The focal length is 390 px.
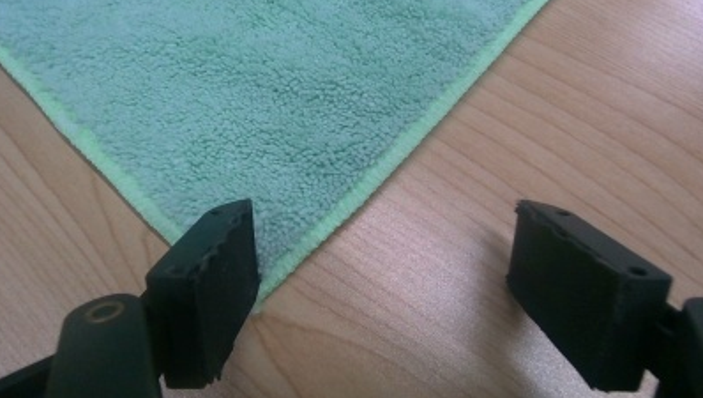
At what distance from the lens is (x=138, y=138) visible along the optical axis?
0.405 ft

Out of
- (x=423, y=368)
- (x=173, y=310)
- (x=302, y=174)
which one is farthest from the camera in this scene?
(x=302, y=174)

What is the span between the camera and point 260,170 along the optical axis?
4.66 inches

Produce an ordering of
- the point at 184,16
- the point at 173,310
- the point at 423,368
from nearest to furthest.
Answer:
the point at 173,310 → the point at 423,368 → the point at 184,16

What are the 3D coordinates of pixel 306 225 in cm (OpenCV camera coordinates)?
(-1.3, 0.8, 11.1)

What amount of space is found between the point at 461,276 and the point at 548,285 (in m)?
0.030

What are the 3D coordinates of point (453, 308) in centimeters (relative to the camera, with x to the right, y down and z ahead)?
(2.7, 2.9, 10.2)

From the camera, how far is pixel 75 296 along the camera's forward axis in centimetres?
10.4

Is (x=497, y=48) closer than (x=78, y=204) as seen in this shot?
No

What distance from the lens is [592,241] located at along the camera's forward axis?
0.070 m

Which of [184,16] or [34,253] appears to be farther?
[184,16]

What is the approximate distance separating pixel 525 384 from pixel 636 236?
54mm

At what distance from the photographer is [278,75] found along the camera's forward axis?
0.133 meters

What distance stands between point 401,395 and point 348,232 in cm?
4.4

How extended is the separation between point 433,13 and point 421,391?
0.128 meters

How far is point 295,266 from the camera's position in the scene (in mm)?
107

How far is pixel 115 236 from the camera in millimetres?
110

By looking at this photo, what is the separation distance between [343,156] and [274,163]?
0.021 metres

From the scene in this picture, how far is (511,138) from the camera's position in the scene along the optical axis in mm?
122

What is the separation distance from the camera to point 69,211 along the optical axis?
0.373 feet

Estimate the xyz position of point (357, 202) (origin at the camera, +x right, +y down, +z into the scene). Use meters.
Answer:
(0.002, 0.001, 0.114)

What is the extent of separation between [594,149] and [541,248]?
0.062 meters
